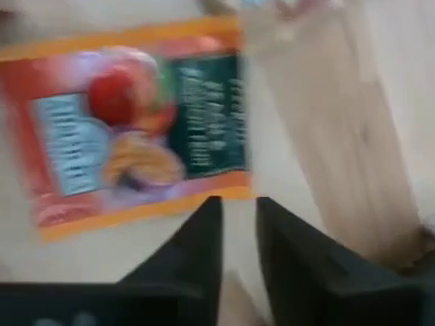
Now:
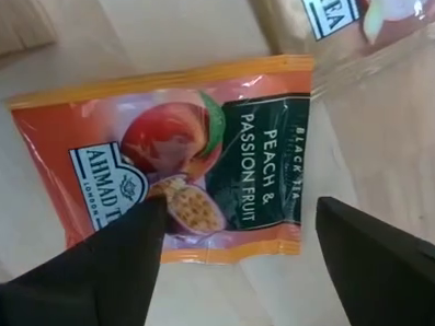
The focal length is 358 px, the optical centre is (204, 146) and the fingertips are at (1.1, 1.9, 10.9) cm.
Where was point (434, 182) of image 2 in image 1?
[350, 126]
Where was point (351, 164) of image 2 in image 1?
[284, 114]
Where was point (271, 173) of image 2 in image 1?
[219, 123]
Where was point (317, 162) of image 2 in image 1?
[257, 113]
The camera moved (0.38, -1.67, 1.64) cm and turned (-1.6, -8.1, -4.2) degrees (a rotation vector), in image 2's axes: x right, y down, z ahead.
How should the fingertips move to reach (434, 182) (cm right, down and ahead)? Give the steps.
Match in image 1: (350, 126)
Lens distortion: small
Corrected for the turn = (350, 126) rotated by (1.6, 8.1, 4.2) degrees = (415, 128)
Disparity in y = 128 - 182 = -54 px
Pixels from centre = 128 - 146 = -18 px
Depth = (focal length * move down - pixels from centre * move ahead) / disparity = (358 * (-1.67) - (-18) * 1.64) / (-54) = (-597.86 - (-29.52)) / (-54) = -568.34 / (-54) = 10.5 cm
Right of the camera = (x - centre x) * depth / focal length = (434 - 204) * 10.5 / 358 = 6.7 cm
Down from the camera = (y - centre y) * depth / focal length = (182 - 146) * 10.5 / 358 = 1.1 cm
Offset = (right, down, depth) - fingertips = (6.7, 1.1, 10.5) - (1.1, 1.9, 10.9) = (5.6, -0.8, -0.4) cm
Between the fingers? no
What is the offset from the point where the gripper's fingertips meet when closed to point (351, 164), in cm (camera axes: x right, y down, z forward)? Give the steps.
Match in image 1: (284, 114)
Lens distortion: small
Corrected for the turn = (284, 114) rotated by (1.6, 8.1, 4.2) degrees = (342, 110)
Disparity in y = 110 - 164 = -54 px
Pixels from centre = 110 - 146 = -36 px
Depth = (focal length * move down - pixels from centre * move ahead) / disparity = (358 * (-1.67) - (-36) * 1.64) / (-54) = (-597.86 - (-59.04)) / (-54) = -538.82 / (-54) = 10.0 cm
Right of the camera = (x - centre x) * depth / focal length = (351 - 204) * 10.0 / 358 = 4.1 cm
Down from the camera = (y - centre y) * depth / focal length = (164 - 146) * 10.0 / 358 = 0.5 cm
Offset = (right, down, depth) - fingertips = (4.1, 0.5, 10.0) - (1.1, 1.9, 10.9) = (3.0, -1.4, -0.9) cm
Between the fingers? maybe
